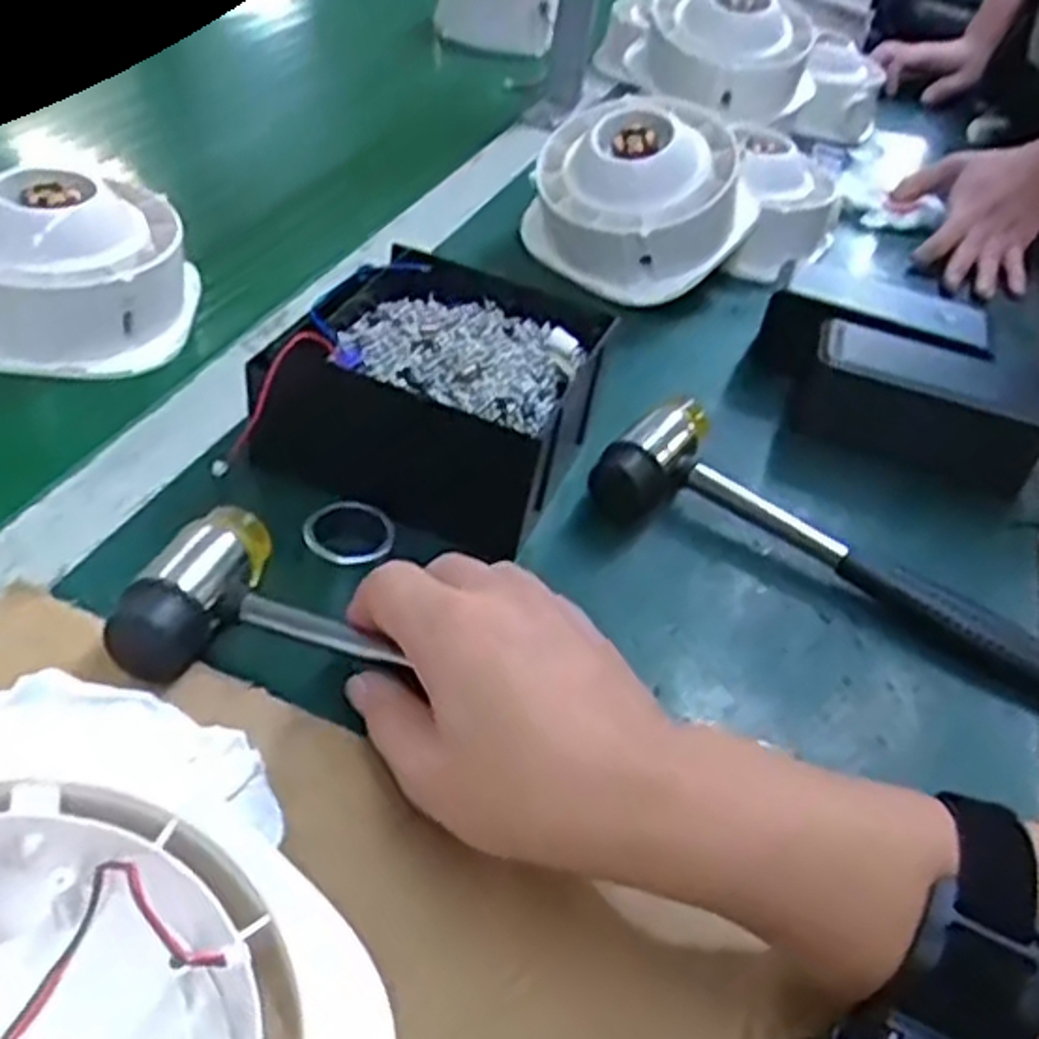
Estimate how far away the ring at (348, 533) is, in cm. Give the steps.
Edge pixels: (301, 533), (395, 533)
Actual size ≈ 4.0 cm
Size in the image = 395 - 301 = 94 px
Focal length ≈ 1050 px
Depth = focal length × actual size / size in the image = 1050 × 4.0 / 94 = 44.7 cm
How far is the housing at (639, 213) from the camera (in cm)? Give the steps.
Edge pixels: (523, 213), (759, 213)
Actual size ≈ 15.7 cm
Size in the image = 759 - 523 = 236 px
Depth = focal length × actual size / size in the image = 1050 × 15.7 / 236 = 69.9 cm
